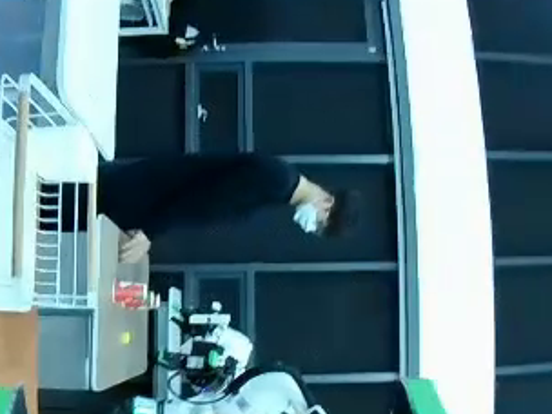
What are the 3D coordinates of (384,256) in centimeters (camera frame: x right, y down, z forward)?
(82.6, 37.6, 496.9)

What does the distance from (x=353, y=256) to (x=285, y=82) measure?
4.830 feet

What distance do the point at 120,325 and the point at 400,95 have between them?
3646mm

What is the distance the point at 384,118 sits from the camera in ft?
17.184

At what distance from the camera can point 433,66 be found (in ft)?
17.448

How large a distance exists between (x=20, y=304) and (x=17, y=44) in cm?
265.0

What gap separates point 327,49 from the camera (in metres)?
5.273

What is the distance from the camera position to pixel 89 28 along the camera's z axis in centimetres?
163.7

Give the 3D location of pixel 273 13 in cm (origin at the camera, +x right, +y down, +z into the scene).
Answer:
(-0.3, -159.2, 528.5)

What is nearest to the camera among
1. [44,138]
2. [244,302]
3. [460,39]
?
[44,138]

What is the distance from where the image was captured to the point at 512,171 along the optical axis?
17.196 feet

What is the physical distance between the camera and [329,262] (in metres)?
4.887

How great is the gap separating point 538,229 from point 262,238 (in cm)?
229.9

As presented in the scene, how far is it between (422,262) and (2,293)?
4.287 m

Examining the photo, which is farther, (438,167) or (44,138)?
(438,167)

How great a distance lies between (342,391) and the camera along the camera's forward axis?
4.742m

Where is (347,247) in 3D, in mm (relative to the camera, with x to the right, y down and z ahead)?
(544, 306, 4949)

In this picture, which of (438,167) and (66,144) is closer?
(66,144)

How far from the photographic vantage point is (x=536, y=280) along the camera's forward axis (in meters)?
5.111

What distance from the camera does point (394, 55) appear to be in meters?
5.322

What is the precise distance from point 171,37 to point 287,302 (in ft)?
7.020

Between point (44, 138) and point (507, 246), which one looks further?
point (507, 246)

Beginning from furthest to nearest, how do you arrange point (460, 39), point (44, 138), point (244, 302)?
point (460, 39), point (244, 302), point (44, 138)
